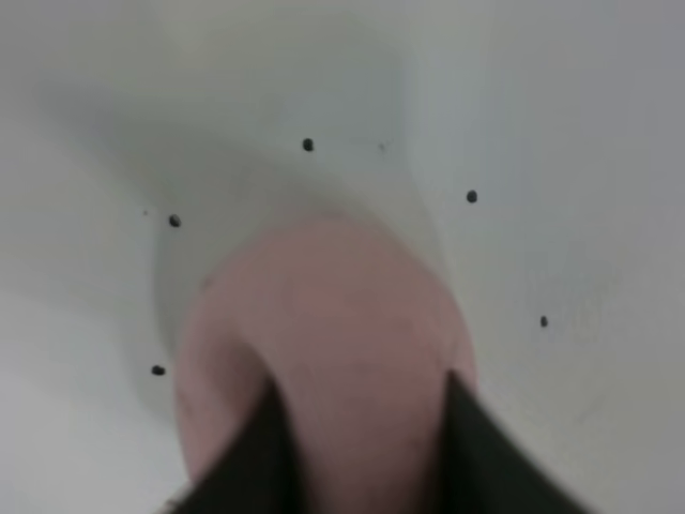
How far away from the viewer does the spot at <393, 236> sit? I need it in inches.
5.4 inches
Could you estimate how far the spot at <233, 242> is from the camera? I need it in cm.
13.6 centimetres
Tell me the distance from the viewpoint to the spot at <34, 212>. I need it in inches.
5.3 inches
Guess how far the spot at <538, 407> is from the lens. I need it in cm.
15.7 centimetres
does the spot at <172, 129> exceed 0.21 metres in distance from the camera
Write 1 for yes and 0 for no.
0
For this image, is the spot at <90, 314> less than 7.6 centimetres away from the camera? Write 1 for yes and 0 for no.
0
